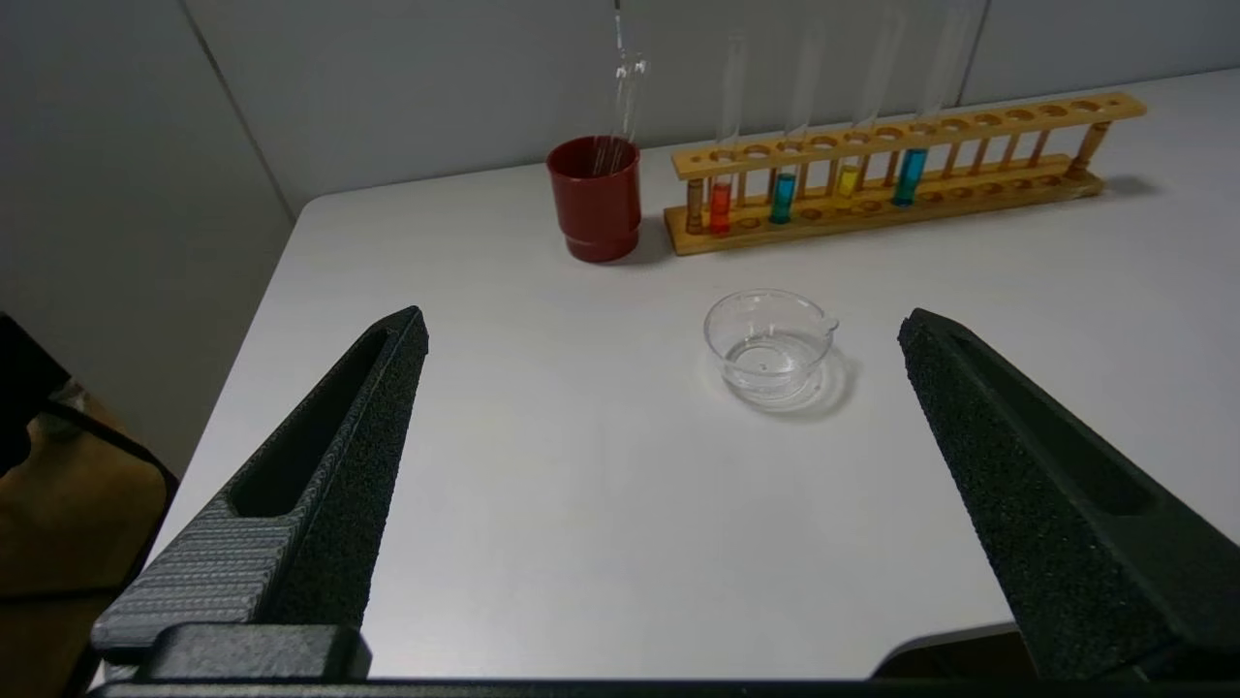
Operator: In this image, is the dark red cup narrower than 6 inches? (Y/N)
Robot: Y.
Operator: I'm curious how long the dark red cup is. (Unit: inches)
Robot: About 4.5 inches.
